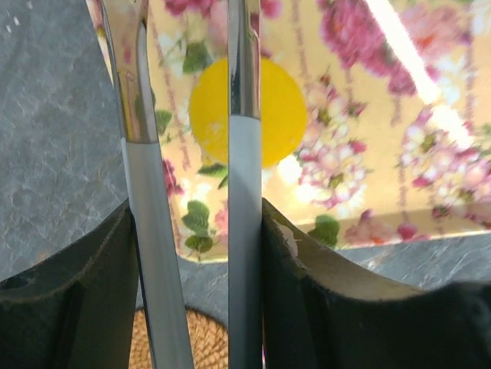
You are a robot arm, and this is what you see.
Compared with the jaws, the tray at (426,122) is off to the right.
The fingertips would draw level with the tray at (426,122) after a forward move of 6 cm.
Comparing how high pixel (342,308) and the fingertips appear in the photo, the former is lower.
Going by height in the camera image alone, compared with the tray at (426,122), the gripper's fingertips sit lower.
